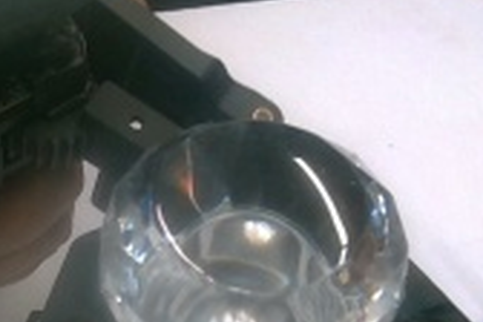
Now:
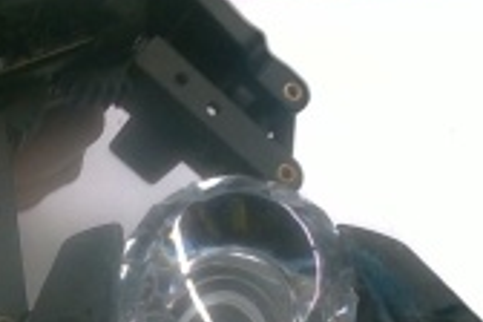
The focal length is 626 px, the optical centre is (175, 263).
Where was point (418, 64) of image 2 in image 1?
[359, 76]
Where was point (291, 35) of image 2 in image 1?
[239, 51]
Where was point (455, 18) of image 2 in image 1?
[396, 25]
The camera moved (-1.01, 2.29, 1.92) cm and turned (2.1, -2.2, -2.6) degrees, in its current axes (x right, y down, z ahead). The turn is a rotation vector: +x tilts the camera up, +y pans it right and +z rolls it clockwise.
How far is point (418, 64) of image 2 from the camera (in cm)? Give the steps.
Match in image 1: (359, 76)
Lens distortion: small
With the camera's turn undone = (359, 76) rotated by (-2.1, 2.2, 2.6) degrees = (391, 108)
Shift in y = 108 − 64 = 44 px
Pixels from centre = 108 − 263 = -155 px
Depth = (focal length × move down − pixels from centre × move ahead) ÷ shift = (626 × 2.29 − (-155) × 1.92) ÷ 44 = (1433.54 − (-297.6)) ÷ 44 = 1731.14 ÷ 44 = 39.3 cm
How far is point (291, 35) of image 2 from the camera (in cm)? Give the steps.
Match in image 1: (239, 51)
Lens distortion: small
With the camera's turn undone = (239, 51) rotated by (-2.1, 2.2, 2.6) degrees = (271, 79)
Shift in y = 79 − 35 = 44 px
Pixels from centre = 79 − 263 = -184 px
Depth = (focal length × move down − pixels from centre × move ahead) ÷ shift = (626 × 2.29 − (-184) × 1.92) ÷ 44 = (1433.54 − (-353.28)) ÷ 44 = 1786.82 ÷ 44 = 40.6 cm
